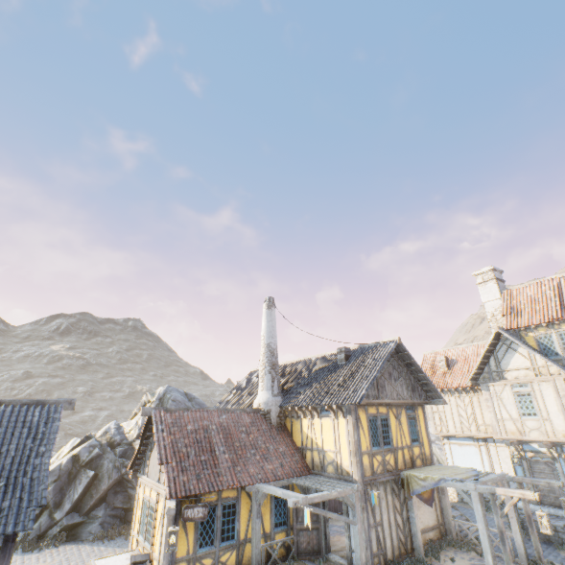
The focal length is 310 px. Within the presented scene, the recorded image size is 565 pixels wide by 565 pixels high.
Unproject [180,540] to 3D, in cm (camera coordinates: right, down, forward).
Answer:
(-350, 894, 1035)

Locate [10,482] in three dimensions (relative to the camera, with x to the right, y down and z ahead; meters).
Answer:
(-7.38, 5.45, 8.12)

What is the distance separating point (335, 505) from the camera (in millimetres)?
17609

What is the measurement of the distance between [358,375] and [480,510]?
6183 mm

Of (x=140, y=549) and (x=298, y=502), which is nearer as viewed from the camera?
(x=298, y=502)

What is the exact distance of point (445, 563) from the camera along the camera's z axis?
38.9 feet

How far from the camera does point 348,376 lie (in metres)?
14.6

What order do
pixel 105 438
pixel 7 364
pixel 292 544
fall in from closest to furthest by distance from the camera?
pixel 292 544
pixel 105 438
pixel 7 364

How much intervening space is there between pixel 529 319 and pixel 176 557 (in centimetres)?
2056

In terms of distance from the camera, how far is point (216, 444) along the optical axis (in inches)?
504

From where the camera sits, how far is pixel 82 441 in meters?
18.1

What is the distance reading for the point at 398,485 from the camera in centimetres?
1323

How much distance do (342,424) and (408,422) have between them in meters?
4.05

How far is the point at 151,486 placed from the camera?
39.4 feet

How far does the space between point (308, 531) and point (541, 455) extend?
41.9 ft

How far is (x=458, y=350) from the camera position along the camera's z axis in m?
23.2

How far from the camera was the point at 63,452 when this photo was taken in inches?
737

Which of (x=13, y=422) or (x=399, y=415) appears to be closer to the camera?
(x=13, y=422)

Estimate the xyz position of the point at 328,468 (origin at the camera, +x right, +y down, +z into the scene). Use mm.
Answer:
(2007, 8199, 13262)

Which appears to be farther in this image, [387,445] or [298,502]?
[387,445]

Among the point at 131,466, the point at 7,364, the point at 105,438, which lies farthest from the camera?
the point at 7,364

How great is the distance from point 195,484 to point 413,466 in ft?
32.7

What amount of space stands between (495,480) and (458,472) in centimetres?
130
